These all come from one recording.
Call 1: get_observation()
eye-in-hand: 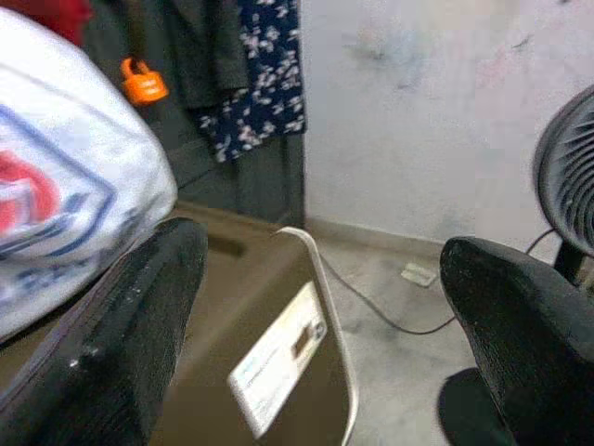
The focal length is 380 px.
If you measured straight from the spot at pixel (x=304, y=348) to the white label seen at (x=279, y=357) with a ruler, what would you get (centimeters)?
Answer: 3.2 cm
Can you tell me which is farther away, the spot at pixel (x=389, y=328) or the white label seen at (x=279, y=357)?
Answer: The spot at pixel (x=389, y=328)
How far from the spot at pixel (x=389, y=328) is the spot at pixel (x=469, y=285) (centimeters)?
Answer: 108.5 cm
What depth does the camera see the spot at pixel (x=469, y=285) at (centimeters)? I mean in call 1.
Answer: 8.9 cm
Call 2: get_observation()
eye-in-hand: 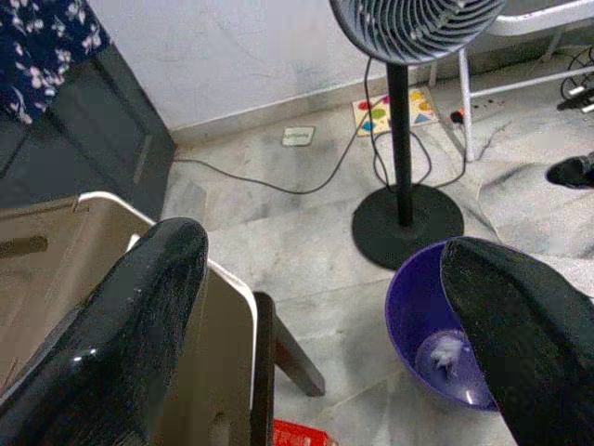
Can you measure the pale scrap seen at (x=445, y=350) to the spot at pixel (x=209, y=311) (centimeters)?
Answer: 63.5 cm
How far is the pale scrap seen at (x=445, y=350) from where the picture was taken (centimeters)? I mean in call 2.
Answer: 79.4 cm
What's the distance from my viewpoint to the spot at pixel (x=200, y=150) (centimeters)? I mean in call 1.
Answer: 88.2 cm
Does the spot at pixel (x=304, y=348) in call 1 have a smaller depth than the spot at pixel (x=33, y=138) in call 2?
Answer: Yep
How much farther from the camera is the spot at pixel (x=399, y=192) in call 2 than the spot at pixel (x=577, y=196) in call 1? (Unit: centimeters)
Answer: 40.0 cm
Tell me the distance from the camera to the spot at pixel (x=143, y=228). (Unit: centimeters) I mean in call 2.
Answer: 29.5 cm
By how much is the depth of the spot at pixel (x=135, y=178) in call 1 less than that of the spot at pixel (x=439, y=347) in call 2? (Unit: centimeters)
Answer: 51.3 cm
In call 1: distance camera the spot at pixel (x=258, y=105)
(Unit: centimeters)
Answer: 100.8 cm
